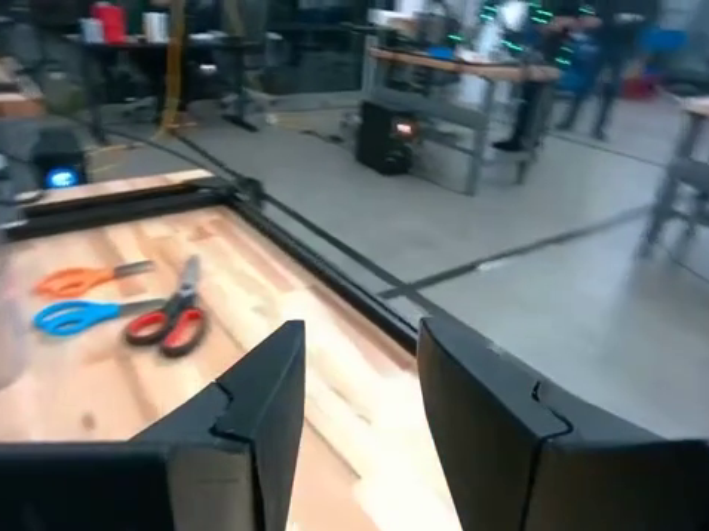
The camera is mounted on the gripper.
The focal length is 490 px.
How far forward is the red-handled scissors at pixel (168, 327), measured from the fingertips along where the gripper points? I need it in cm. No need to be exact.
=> 32 cm.
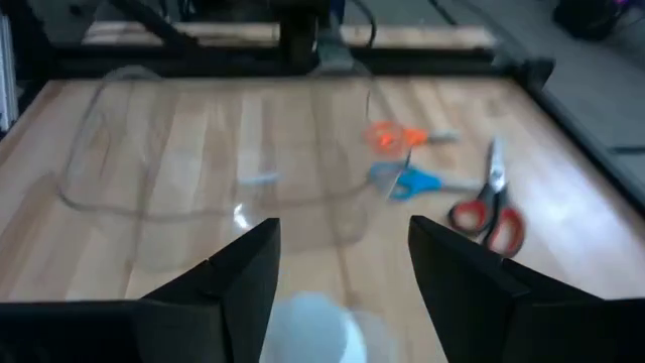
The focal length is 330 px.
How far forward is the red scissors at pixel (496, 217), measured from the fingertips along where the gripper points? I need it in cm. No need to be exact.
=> 22 cm.
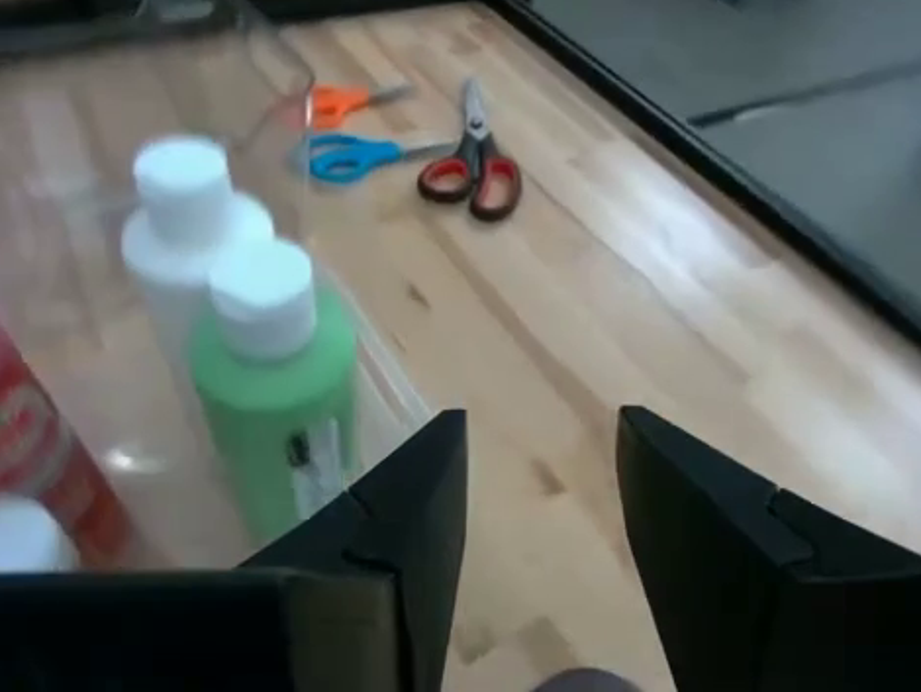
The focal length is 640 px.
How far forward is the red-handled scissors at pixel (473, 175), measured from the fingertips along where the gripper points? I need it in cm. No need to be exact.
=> 39 cm.
